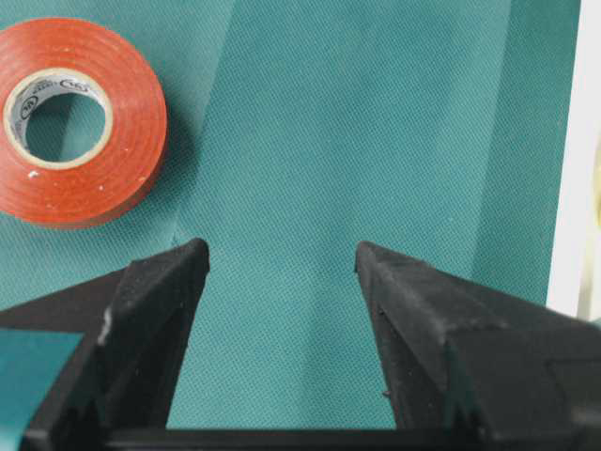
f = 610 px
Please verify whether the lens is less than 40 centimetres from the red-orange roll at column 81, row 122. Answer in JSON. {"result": true}
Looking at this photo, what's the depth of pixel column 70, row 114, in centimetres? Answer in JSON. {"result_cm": 23.2}
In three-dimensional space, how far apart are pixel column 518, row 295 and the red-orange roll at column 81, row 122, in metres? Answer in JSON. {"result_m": 0.187}
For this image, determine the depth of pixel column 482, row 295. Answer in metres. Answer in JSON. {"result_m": 0.107}
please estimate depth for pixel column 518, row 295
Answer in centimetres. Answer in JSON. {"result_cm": 25.0}
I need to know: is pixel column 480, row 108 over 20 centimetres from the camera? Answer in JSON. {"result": true}
